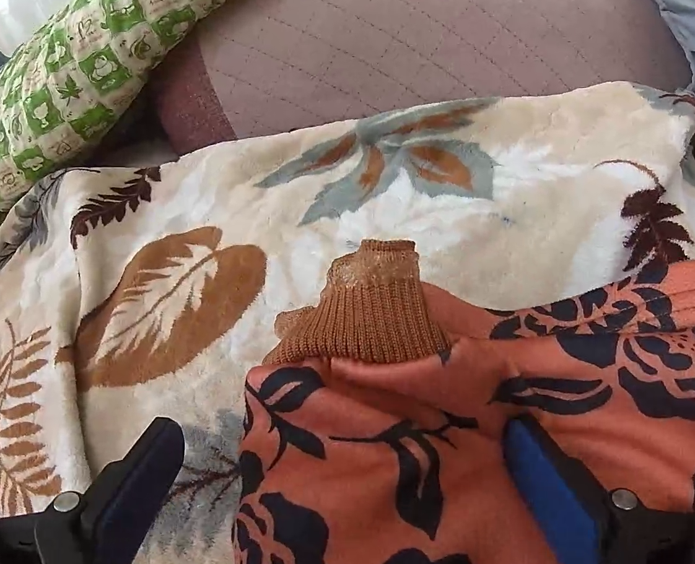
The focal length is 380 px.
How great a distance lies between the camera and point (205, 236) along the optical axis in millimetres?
237

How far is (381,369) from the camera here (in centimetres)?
8.9

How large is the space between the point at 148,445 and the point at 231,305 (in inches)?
4.33

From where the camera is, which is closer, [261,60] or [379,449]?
[379,449]

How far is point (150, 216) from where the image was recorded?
269 millimetres

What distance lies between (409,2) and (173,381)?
327 millimetres

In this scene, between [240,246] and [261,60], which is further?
[261,60]

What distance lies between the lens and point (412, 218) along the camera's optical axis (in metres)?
0.198

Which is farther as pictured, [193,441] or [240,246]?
[240,246]

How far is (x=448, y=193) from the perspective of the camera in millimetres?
203

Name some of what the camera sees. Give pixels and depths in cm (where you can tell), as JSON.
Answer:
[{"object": "orange flowered garment", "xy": [474, 479]}, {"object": "leaf-patterned fleece blanket", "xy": [192, 208], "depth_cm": 26.2}, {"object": "green checked cushion", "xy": [105, 47], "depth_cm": 22.3}]

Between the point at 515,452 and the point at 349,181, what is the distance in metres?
0.187

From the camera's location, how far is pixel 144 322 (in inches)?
7.81

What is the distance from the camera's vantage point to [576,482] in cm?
6.8

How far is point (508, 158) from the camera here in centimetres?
20.9

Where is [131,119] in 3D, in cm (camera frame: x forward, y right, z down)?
(33.4, -22.9, -17.9)

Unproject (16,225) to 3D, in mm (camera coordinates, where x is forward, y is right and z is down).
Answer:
(292, -356, -71)

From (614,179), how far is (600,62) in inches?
7.91
